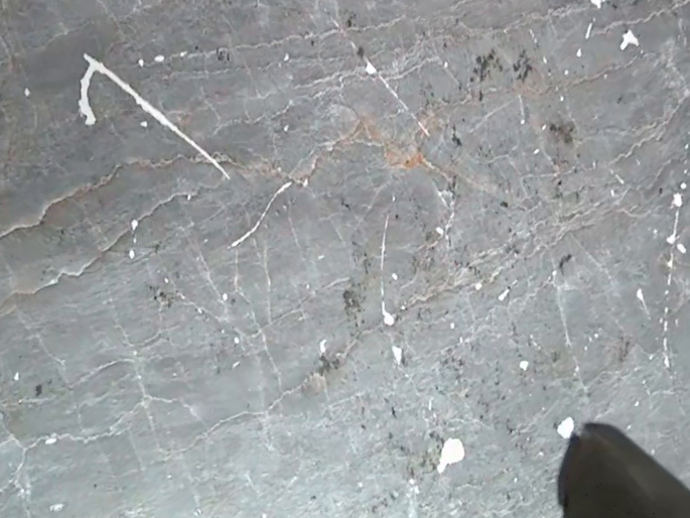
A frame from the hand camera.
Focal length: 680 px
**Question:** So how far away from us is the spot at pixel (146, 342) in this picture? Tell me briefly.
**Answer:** Somewhere near 24.1 cm.

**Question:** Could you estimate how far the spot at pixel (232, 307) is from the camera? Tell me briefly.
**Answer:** The depth is 25.4 cm.

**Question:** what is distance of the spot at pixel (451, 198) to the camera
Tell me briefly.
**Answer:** Approximately 29.3 cm.

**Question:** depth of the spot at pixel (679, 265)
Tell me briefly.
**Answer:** 33.6 cm or so.

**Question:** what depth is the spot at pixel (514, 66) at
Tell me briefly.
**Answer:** Maybe 31.1 cm.

